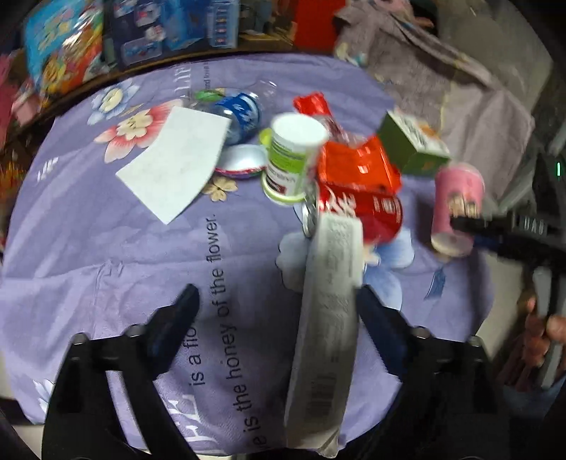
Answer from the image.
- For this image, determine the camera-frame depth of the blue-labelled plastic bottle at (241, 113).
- 236 millimeters
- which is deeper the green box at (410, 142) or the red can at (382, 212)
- the green box
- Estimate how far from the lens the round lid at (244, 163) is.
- 240 millimeters
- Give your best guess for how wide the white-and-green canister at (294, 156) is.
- 46 millimeters
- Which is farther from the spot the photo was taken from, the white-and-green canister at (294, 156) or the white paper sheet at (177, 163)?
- the white paper sheet
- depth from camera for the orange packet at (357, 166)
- 216 millimeters
